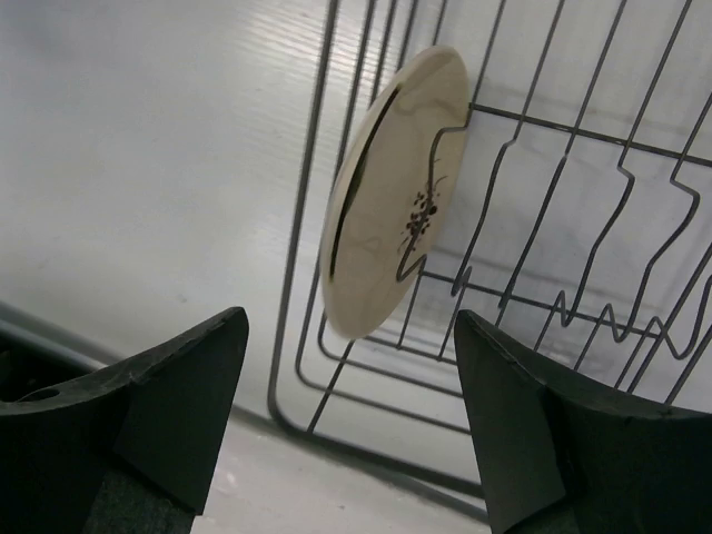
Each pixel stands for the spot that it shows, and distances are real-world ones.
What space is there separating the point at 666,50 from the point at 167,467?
30.7cm

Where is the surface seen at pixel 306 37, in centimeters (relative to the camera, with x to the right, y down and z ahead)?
(-3.8, -14.4, 27.5)

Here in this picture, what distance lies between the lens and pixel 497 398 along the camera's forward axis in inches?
3.96

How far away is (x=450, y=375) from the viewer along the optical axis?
0.34 metres

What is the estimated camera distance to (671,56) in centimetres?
24.4

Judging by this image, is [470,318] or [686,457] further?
[470,318]

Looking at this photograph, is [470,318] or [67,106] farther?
[67,106]

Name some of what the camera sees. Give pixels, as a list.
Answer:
- rack wires (556,189)

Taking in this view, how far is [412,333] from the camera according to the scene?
333 mm

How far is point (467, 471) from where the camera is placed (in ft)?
1.22

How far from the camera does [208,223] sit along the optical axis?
1.091 ft

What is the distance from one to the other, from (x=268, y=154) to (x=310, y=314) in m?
0.13

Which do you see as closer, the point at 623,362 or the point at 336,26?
the point at 336,26

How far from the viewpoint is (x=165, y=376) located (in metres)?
0.09

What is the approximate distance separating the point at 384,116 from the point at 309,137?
0.487ft

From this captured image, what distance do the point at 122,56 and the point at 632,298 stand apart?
389 millimetres

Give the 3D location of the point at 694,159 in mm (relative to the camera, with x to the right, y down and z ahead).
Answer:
(198, -63, 260)

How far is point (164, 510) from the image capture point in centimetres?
9.1
